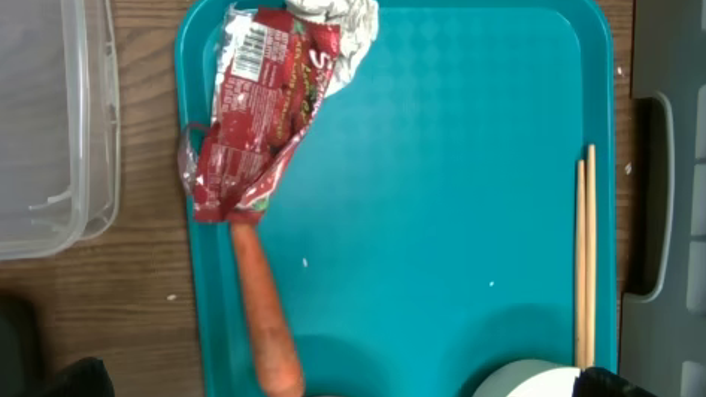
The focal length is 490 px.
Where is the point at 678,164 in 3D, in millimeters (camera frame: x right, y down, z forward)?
(230, -24, 345)

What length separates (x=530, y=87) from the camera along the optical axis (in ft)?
1.181

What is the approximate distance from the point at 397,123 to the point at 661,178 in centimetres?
20.2

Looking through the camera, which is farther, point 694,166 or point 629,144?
point 629,144

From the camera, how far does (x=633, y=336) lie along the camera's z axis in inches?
14.94

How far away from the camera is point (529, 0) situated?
1.150 feet

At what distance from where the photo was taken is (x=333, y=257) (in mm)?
333

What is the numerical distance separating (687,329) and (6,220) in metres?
0.454

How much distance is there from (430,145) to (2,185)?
274 millimetres

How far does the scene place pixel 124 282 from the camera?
12.08 inches

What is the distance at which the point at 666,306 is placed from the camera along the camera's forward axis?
13.93 inches

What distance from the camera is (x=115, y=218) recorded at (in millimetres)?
304

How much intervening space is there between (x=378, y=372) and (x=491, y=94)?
0.707 feet

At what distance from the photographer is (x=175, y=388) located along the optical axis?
316 millimetres

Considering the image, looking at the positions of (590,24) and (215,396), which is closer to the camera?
(215,396)

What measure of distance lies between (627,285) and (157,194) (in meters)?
0.363

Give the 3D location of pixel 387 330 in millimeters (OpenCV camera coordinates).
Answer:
(24, 95, 345)

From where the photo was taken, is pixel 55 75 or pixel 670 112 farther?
pixel 670 112

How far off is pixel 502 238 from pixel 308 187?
0.490 feet

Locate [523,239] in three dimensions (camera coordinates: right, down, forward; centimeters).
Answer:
(12.7, 3.1, 36.5)

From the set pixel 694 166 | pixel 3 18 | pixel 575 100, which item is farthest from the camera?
pixel 575 100

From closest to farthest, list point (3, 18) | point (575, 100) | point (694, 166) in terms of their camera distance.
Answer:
point (3, 18) < point (694, 166) < point (575, 100)

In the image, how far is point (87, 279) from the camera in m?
0.302
